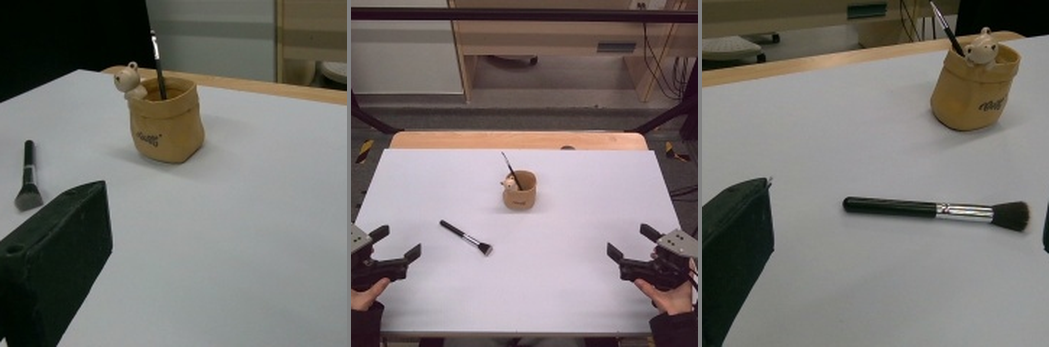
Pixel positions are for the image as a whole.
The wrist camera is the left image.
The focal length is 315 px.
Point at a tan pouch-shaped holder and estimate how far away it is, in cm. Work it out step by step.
Position in the image: (165, 120)
Edge pixels: (130, 124), (200, 117)
Apparent size = √((200 - 130)² + (124 - 117)²) = 70 px
True size ≈ 7.8 cm
Distance from the camera = focal length · true size / apparent size = 315 · 7.8 / 70 = 35.1 cm
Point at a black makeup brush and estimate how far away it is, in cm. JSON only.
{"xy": [28, 175], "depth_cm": 34.7}
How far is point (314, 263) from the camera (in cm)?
23.1
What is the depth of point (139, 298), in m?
0.22
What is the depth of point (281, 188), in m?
0.30
